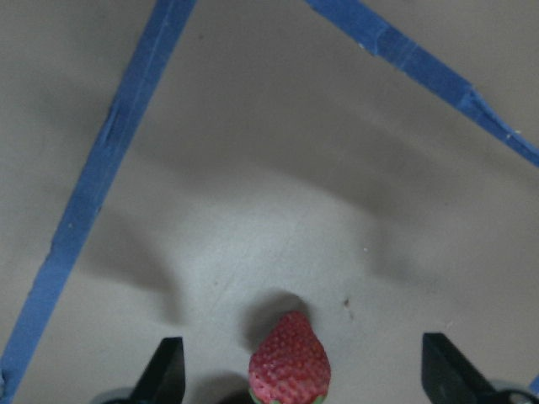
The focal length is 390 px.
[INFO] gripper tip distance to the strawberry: 1.7 centimeters
